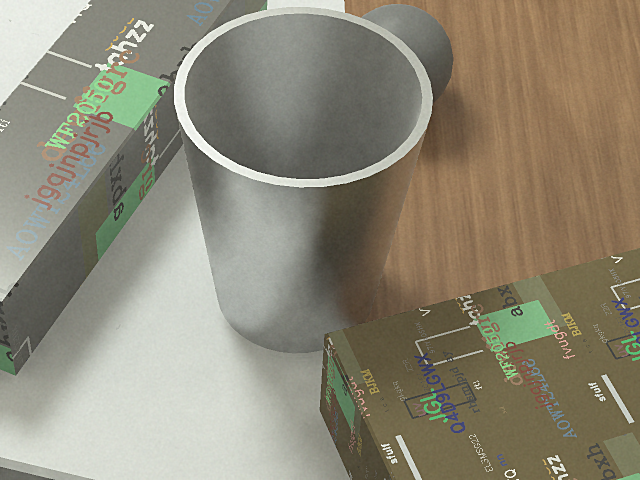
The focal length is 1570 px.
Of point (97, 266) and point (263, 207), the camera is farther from point (97, 266).
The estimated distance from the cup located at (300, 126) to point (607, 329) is 11.6 cm.
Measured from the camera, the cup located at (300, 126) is 49.7 cm away.
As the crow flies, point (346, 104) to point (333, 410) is 9.5 cm.
